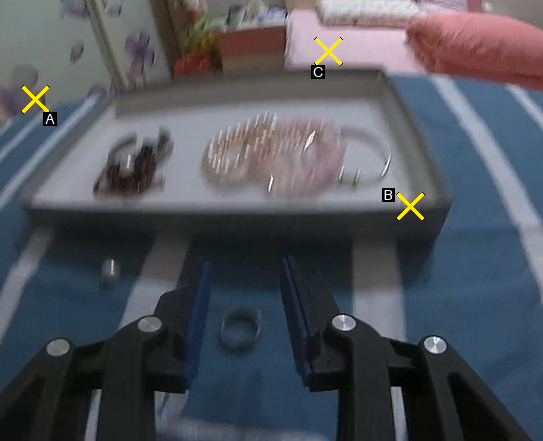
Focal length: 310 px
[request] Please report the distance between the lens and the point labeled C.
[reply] Around 121.2 centimetres
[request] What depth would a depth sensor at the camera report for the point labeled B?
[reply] Around 15.4 centimetres
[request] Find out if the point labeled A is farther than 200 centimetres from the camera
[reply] No
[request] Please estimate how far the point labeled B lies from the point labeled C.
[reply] Around 130.5 centimetres
